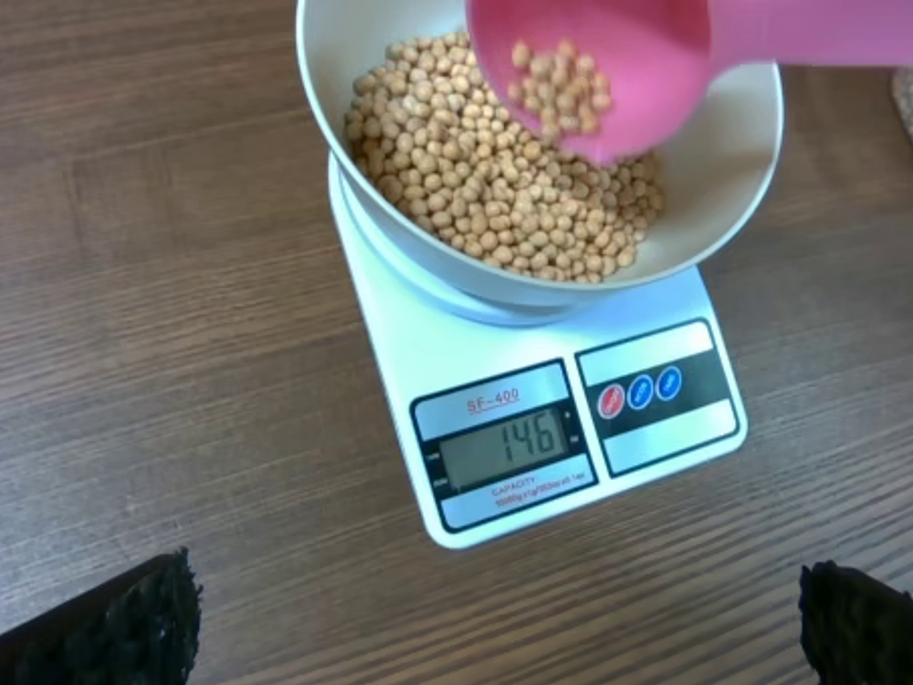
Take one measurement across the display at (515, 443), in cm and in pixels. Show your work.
True size ≈ 5.1 cm
Endpoints: (445, 467), (562, 428)
Size in the image = √((562 - 445)² + (467 - 428)²) = 123 px
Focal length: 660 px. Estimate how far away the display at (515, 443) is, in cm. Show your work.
Depth = focal length · true size / size in the image = 660 · 5.1 / 123 = 27.4 cm
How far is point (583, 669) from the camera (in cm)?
26.9
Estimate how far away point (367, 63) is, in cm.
25.3
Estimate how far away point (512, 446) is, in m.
0.269
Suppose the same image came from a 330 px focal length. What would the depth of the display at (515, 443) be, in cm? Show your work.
Depth = focal length · true size / size in the image = 330 · 5.1 / 123 = 13.7 cm
